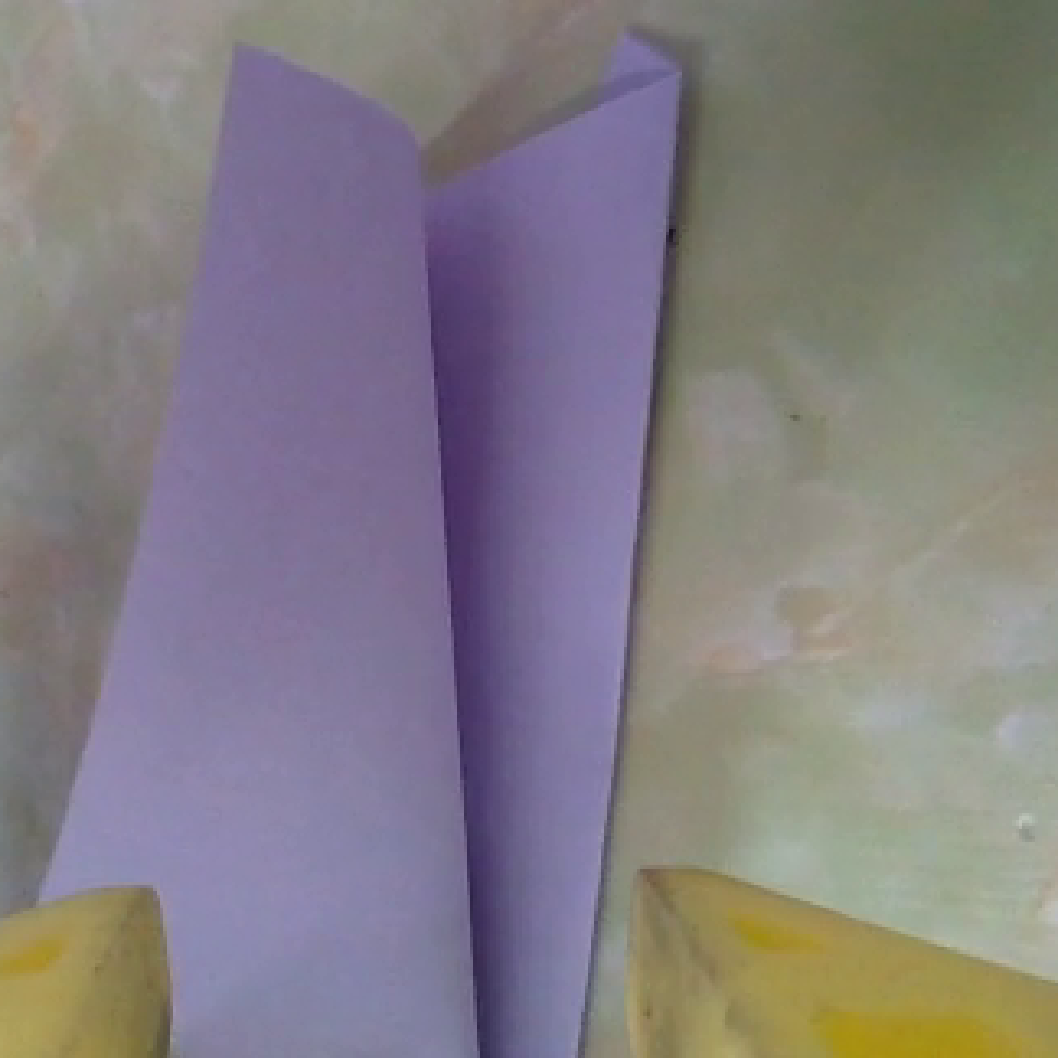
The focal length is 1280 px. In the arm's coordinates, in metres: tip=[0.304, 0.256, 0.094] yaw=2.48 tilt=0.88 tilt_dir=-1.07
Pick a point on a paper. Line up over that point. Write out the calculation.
Paper: pixel (364, 635)
Going straight down, the gripper lands at: (912, 687)
Offset right in the picture ≈ -0.052 m
Offset up in the picture ≈ 0.004 m
Picture right, in the arm's axes = (cos(yaw), sin(yaw)) = (cos(2.48), sin(2.48)) = (-0.789, 0.614)
Picture up, in the arm's axes = (-sin(yaw), cos(yaw)) = (-0.614, -0.789)
Move = offset right × picture right + offset up × picture up = -0.052 × (-0.789, 0.614) + 0.004 × (-0.614, -0.789) = (0.039, -0.035) m
Goal = tip + move = (0.304, 0.256) + (0.039, -0.035) = (0.343, 0.221) m
Length of the move = √(0.039² + (-0.035)²) = 0.052 m
Lined up before moving (within 0.02 m)? 0.052 ≥ 0.02, so no
